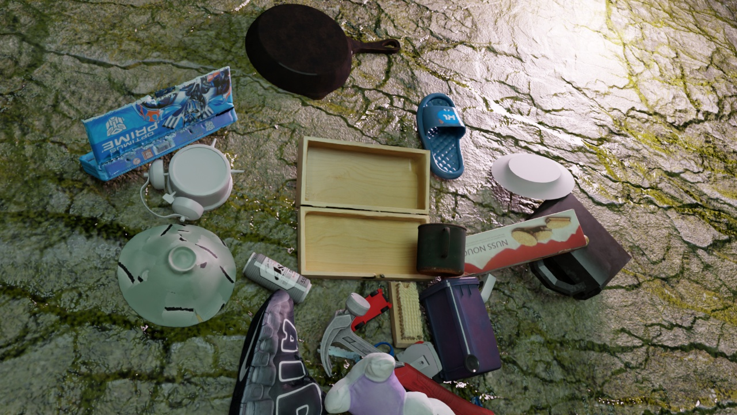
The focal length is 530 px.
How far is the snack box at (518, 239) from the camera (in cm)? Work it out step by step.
Edges: (464, 258), (581, 228)
True size parallel to the image plane ~ 22.4 cm
Size in pixels = sqrt((581 - 464)**2 + (258 - 228)**2) = 121 px
Depth = focal length * true size / size in pixels = 530 * 22.4 / 121 = 98.1 cm
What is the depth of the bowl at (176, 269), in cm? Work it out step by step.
Edges: (116, 275), (235, 275)
True size parallel to the image plane ~ 17.9 cm
Size in pixels = 235 - 116 = 119 px
Depth = focal length * true size / size in pixels = 530 * 17.9 / 119 = 79.7 cm
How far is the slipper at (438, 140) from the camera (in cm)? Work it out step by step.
Edges: (429, 94), (458, 177)
True size parallel to the image plane ~ 18.5 cm
Size in pixels = sqrt((458 - 429)**2 + (177 - 94)**2) = 88 px
Depth = focal length * true size / size in pixels = 530 * 18.5 / 88 = 111.4 cm
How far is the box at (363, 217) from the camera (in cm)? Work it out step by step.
Edges: (361, 142), (361, 278)
True size parallel to the image plane ~ 24.5 cm
Size in pixels = 278 - 142 = 136 px
Depth = focal length * true size / size in pixels = 530 * 24.5 / 136 = 95.5 cm
